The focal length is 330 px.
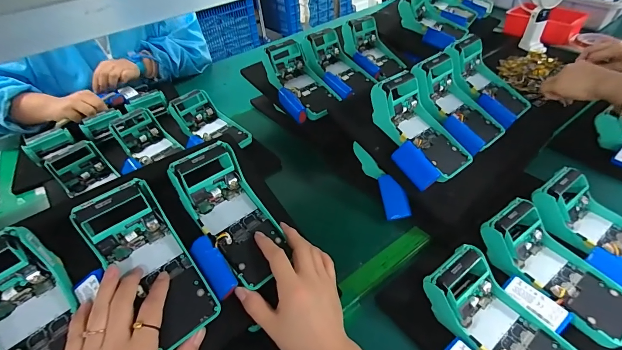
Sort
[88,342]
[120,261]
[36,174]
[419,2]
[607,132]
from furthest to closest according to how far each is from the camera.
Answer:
[419,2] → [36,174] → [607,132] → [120,261] → [88,342]

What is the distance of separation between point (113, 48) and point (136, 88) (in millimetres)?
114

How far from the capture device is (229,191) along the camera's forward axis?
0.429 m

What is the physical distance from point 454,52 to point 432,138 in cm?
18.5

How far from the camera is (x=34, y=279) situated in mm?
321

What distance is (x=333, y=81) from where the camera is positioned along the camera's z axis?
2.053ft

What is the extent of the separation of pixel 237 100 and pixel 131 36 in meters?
0.318

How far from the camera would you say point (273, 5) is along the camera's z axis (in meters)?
2.616

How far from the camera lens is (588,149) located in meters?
0.583

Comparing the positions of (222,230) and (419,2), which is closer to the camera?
(222,230)

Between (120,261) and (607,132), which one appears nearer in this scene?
(120,261)

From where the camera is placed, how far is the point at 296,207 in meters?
0.651

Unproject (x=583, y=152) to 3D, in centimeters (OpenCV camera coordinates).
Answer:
(48.4, -3.9, 57.9)

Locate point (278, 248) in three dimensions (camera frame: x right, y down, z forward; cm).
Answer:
(-3.8, 8.3, 37.2)

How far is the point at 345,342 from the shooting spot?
1.057ft

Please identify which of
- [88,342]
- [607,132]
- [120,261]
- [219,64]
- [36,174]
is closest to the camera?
[88,342]

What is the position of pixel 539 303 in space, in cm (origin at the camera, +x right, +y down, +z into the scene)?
(25.8, 14.5, 36.7)

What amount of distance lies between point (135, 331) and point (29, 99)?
2.081ft

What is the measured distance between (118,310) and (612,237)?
601 mm

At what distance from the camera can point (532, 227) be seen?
0.415 meters

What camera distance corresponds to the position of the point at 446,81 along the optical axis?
1.840 feet

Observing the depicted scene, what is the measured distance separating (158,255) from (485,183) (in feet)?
1.537

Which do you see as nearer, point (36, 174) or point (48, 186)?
point (48, 186)
